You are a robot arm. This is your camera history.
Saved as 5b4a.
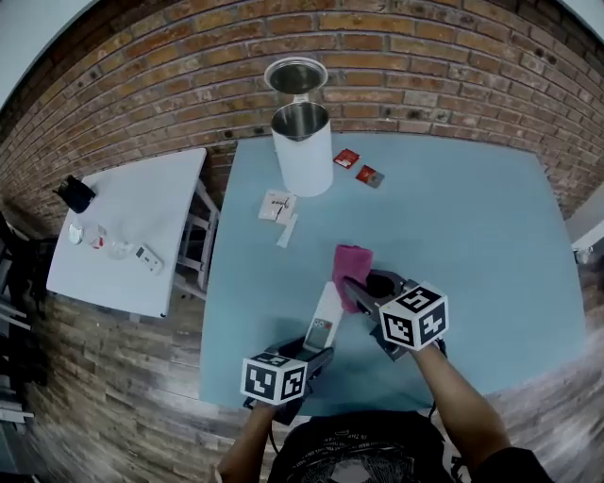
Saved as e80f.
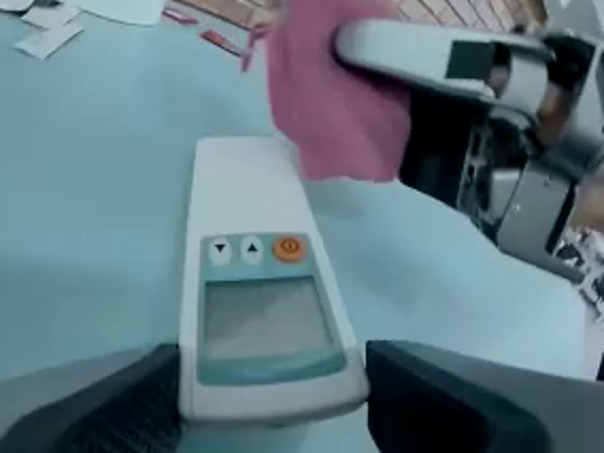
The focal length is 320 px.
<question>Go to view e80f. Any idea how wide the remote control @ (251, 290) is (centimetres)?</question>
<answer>5.1 cm</answer>
